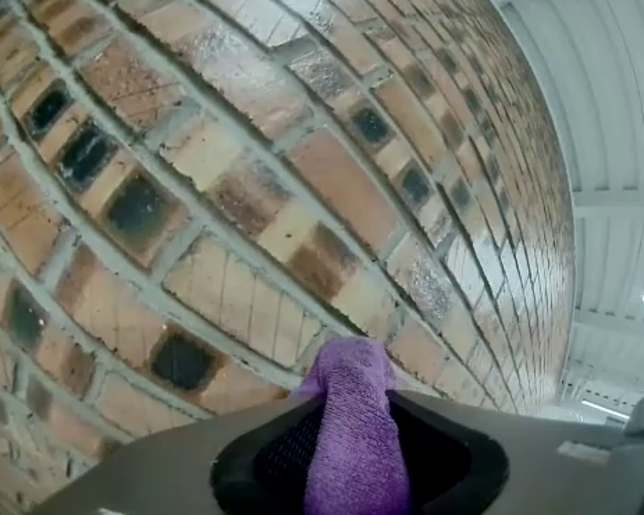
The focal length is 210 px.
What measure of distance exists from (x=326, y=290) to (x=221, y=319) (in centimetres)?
8.0

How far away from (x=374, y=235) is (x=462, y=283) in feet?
0.52

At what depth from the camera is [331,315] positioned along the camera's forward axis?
6.58 inches

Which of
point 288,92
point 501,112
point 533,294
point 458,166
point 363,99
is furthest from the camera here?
point 533,294

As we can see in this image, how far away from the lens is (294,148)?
0.15 m

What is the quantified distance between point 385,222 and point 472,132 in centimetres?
23.3

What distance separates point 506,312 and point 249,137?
1.614ft

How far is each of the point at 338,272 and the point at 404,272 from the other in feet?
0.24

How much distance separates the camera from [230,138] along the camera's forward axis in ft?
0.44

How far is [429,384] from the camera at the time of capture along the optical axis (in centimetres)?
22.3

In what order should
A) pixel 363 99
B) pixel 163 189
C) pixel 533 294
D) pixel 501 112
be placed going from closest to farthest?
pixel 163 189 < pixel 363 99 < pixel 501 112 < pixel 533 294

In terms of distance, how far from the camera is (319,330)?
0.536ft

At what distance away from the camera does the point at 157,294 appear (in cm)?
12.0

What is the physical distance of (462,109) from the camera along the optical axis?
0.773ft

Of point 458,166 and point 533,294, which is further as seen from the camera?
point 533,294

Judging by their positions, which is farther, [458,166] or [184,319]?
[458,166]

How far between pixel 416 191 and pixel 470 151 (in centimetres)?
14.7

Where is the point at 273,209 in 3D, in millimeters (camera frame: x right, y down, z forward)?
(-35, -34, 149)

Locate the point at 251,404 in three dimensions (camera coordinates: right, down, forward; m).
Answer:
(-0.060, 0.115, 0.142)

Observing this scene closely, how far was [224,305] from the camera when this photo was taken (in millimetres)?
137

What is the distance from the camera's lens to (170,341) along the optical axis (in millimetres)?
122

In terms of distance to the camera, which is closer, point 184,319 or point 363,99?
point 184,319

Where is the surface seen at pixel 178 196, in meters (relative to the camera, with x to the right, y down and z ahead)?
(-0.093, -0.040, 0.125)
